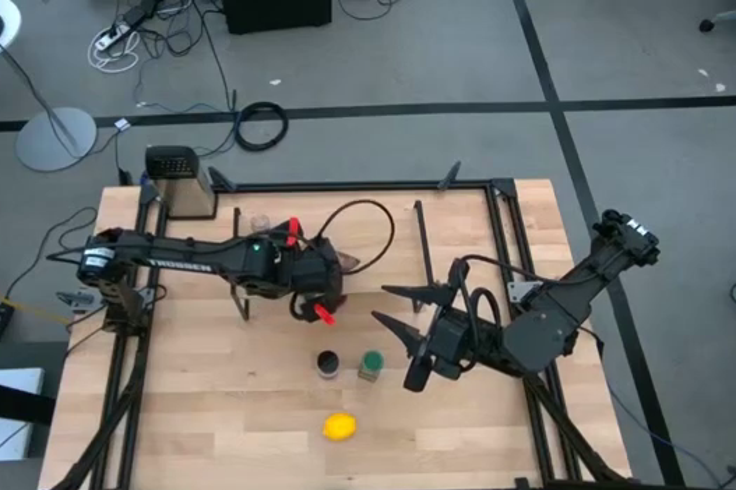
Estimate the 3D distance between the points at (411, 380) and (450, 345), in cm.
9.5
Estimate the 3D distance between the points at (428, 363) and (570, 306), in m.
0.196
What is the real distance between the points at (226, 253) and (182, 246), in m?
0.066
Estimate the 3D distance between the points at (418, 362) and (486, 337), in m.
0.099
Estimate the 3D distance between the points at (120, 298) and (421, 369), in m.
0.555
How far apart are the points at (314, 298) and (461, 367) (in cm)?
33.0
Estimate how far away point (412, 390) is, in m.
0.583
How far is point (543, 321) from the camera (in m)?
0.490
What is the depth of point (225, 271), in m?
0.643
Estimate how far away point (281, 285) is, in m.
0.673
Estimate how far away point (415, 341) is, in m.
0.579
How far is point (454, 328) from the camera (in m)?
0.515
